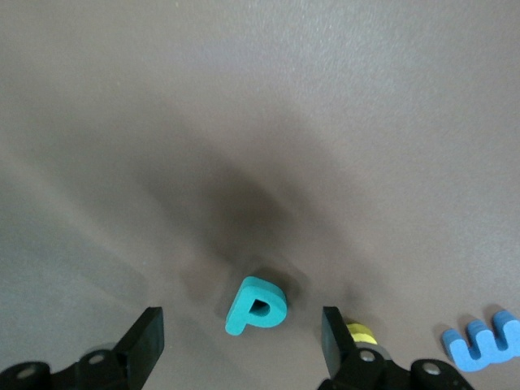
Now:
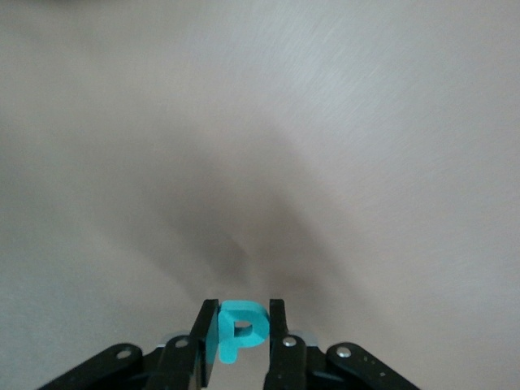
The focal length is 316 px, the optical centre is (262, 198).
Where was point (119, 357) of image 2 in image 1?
on the gripper
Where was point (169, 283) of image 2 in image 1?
[205, 198]
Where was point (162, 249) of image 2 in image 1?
[193, 152]
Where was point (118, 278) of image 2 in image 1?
[139, 196]
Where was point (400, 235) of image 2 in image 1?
[506, 111]
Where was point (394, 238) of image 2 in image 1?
[496, 116]
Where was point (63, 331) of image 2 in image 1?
[78, 270]
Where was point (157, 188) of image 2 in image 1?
[182, 66]
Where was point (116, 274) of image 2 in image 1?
[137, 191]
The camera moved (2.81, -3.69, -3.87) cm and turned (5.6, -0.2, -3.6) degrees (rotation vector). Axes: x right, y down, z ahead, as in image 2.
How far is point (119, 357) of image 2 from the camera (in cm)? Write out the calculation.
Same point in image 1: it moves with the camera, so can't triangulate
Estimated depth: about 10.6 cm
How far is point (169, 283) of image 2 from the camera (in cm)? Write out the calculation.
Same point in image 1: (205, 198)
Lens distortion: small
Without the rotation = (205, 198) rotated by (-5.6, 0.2, 3.6) degrees = (205, 225)
Shift in y = 225 - 283 = -58 px
Pixels from centre = 225 - 198 = 27 px
Depth = (focal length * move down - pixels from centre * move ahead) / shift = (316 * (-3.69) - 27 * (-3.87)) / (-58) = (-1166.04 - (-104.49)) / (-58) = -1061.55 / (-58) = 18.3 cm
